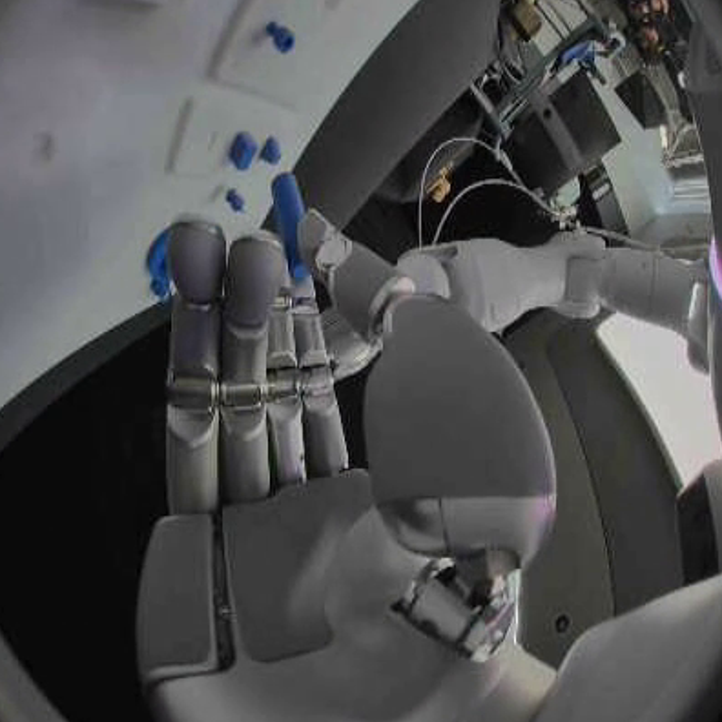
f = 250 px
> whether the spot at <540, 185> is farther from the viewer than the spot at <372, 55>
Yes.
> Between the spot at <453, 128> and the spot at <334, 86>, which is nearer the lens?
The spot at <334, 86>.
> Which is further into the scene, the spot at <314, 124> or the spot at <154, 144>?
The spot at <314, 124>.
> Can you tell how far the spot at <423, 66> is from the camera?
25.4 cm.
